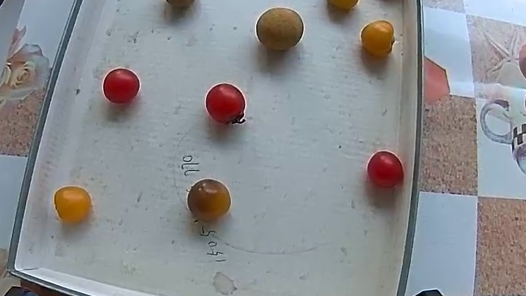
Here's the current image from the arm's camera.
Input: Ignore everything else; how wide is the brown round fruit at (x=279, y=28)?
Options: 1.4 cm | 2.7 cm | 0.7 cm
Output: 2.7 cm
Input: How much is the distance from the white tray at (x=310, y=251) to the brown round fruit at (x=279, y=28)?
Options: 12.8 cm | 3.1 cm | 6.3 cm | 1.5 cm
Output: 12.8 cm
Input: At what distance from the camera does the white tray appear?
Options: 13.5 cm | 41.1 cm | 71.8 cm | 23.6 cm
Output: 23.6 cm
